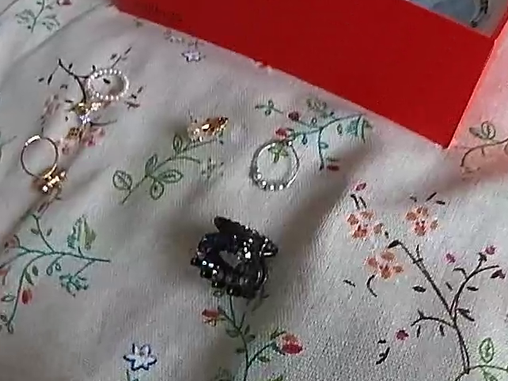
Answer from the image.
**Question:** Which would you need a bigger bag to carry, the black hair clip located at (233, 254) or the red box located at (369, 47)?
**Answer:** the red box

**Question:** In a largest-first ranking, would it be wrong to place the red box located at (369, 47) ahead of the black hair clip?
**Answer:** no

